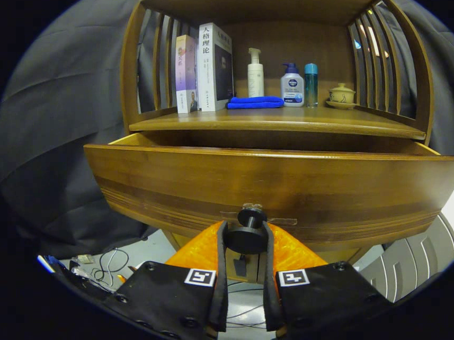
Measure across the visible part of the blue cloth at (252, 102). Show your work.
True size ≈ 13.4 cm
Endpoints: (227, 103), (284, 101)
Size in pixels = √((284 − 227)² + (103 − 101)²) = 57 px
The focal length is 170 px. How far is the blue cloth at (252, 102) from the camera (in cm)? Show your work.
Distance = focal length × true size / size in pixels = 170 × 13.4 / 57 = 40.0 cm
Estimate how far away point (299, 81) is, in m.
0.395
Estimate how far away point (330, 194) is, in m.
0.127
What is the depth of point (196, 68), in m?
0.368
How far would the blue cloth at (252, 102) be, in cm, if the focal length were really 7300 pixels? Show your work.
Distance = focal length × true size / size in pixels = 7300 × 13.4 / 57 = 1716.1 cm
